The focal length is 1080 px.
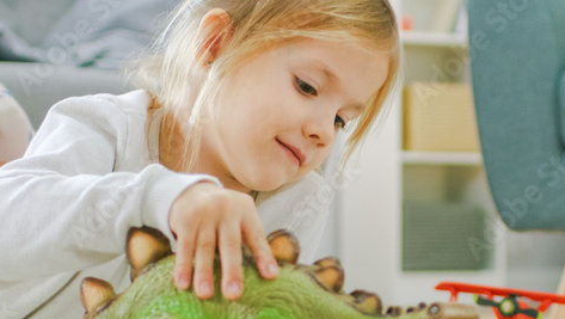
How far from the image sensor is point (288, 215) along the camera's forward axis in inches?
42.2

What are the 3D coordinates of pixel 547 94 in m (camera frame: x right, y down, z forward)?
(0.42, -0.10, 1.68)

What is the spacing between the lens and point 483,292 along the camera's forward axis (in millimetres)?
1184

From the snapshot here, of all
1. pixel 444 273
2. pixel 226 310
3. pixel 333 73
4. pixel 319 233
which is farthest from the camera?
pixel 444 273

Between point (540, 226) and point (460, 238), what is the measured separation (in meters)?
1.23

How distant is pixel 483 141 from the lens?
5.67 ft

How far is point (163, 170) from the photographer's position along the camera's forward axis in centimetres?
74

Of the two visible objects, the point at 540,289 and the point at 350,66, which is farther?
the point at 540,289

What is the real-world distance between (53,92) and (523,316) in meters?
0.90

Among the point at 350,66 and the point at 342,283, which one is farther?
the point at 350,66

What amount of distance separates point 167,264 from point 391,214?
2151 millimetres

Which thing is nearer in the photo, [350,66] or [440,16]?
[350,66]

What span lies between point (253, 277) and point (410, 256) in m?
2.19

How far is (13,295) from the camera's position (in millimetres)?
992

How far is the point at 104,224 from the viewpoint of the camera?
2.45 ft

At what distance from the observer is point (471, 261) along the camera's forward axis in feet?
9.66

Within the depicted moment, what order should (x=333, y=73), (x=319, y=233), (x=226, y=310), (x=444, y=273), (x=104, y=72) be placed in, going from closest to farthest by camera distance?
(x=226, y=310) → (x=333, y=73) → (x=319, y=233) → (x=104, y=72) → (x=444, y=273)

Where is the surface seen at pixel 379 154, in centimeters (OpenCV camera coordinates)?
(26, -1, 290)

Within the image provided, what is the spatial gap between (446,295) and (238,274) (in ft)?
7.03

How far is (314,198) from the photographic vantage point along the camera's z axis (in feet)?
3.58

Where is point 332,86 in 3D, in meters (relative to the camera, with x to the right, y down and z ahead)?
(0.04, -0.06, 0.89)

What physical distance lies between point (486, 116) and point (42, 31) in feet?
3.76

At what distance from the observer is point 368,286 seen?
2914 millimetres
